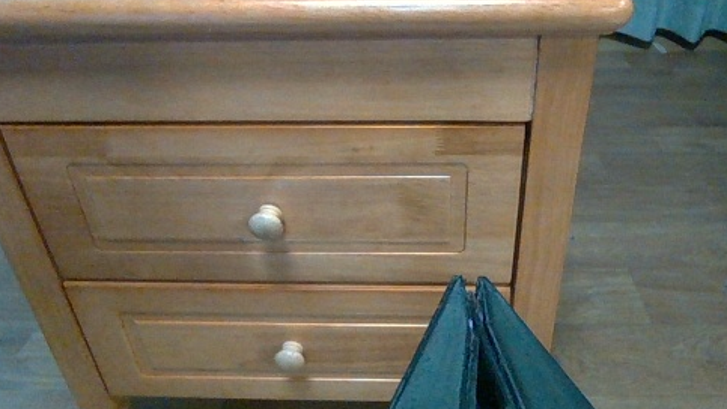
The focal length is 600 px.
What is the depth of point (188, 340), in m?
0.523
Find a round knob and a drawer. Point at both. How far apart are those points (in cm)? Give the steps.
Round knob: at (265, 224), depth: about 42.7 cm
Drawer: at (399, 205), depth: about 44.0 cm
Difference across the image: about 9.6 cm
Depth difference = 44.0 - 42.7 = 1.3 cm
Straight-line distance = sqrt(difference across the image^2 + depth difference^2) = sqrt(9.6^2 + 1.3^2) = 9.7 cm
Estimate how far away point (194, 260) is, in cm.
47.4
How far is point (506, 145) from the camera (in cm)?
41.1
